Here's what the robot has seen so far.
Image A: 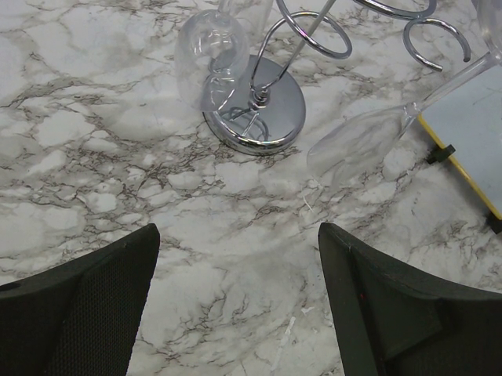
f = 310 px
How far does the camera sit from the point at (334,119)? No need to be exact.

18 inches

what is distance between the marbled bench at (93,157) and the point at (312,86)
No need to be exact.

13 inches

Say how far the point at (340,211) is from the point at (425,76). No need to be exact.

13 inches

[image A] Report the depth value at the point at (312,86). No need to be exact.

18 inches

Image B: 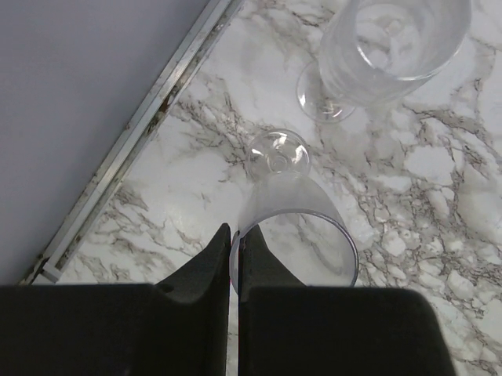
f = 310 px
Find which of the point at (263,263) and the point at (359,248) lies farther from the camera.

the point at (359,248)

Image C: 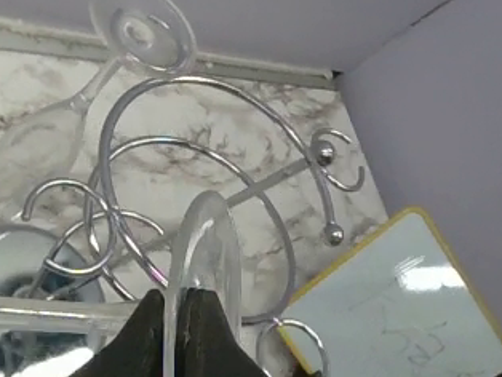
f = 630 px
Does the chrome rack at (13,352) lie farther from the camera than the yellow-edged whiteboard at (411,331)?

no

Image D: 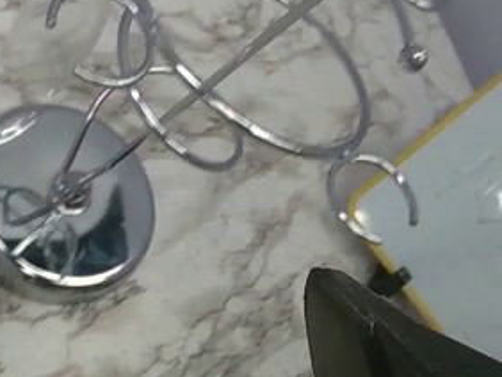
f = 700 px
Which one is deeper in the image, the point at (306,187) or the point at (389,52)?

the point at (389,52)

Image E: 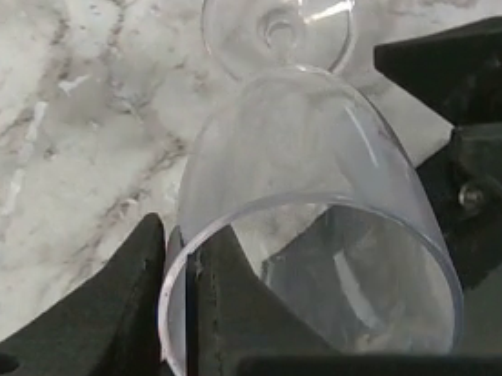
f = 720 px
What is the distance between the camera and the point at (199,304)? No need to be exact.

4 inches

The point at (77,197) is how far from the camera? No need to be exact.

15 inches

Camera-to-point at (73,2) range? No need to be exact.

15 inches

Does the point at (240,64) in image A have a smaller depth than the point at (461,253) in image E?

yes

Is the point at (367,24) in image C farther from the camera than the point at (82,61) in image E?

yes

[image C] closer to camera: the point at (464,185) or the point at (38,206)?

the point at (38,206)

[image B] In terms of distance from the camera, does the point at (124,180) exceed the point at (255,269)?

yes

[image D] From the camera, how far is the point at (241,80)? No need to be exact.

26 inches

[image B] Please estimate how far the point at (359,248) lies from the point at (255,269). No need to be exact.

11 inches

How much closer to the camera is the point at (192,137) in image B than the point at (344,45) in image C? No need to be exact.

24 inches

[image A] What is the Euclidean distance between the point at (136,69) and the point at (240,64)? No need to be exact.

7 inches

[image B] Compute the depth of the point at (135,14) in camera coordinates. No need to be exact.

10 inches

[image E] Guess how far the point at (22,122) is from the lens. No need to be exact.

14 inches

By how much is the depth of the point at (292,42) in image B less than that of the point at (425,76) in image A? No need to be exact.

10 inches

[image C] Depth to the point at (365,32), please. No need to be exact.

37 inches

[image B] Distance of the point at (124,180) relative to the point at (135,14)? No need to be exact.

7 inches

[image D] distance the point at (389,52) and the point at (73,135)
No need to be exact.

18 inches

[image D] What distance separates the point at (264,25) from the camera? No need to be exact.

28 inches

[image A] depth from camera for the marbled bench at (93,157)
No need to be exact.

13 inches

